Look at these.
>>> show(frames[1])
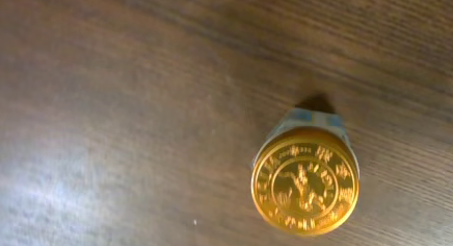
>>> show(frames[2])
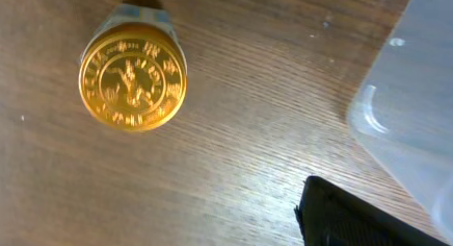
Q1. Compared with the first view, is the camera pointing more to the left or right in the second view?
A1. right

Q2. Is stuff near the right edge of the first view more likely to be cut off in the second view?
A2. no

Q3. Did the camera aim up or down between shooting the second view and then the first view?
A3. up

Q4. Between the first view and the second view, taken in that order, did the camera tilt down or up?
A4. down

